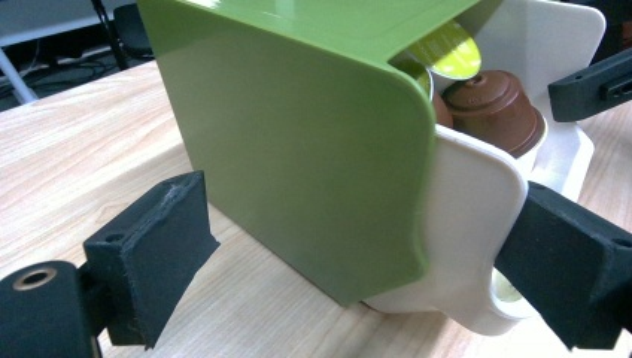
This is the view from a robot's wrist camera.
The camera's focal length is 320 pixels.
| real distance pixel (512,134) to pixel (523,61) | 4.3 cm |
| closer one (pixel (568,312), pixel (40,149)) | pixel (568,312) |
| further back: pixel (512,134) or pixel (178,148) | pixel (178,148) |
